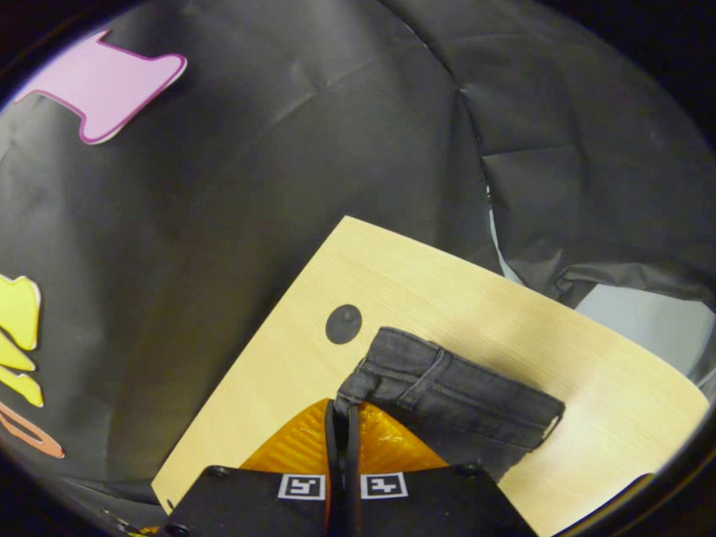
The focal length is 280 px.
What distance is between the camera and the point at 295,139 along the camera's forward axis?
1.161 ft

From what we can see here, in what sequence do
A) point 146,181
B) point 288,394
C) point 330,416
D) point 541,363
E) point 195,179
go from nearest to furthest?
point 330,416
point 541,363
point 146,181
point 195,179
point 288,394

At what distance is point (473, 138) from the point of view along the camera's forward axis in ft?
1.746

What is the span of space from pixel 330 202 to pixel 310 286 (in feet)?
0.527

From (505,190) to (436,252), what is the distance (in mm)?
502

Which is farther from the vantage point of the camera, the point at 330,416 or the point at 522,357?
the point at 522,357

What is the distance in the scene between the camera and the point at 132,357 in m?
0.295

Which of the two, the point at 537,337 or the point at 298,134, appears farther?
the point at 298,134

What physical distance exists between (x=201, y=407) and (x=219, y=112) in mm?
609

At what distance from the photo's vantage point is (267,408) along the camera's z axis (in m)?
0.343

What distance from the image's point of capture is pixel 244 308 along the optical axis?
416 mm

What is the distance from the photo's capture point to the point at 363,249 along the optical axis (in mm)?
407

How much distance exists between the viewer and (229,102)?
269 millimetres

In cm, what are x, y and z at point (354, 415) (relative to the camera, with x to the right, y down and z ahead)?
(0.0, 7.7, 10.9)

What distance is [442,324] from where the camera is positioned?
278 millimetres

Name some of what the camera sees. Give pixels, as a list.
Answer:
- jeans [457,394]

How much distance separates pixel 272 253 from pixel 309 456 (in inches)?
14.69

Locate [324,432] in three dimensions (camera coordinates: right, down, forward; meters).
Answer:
(-0.013, 0.078, 0.093)
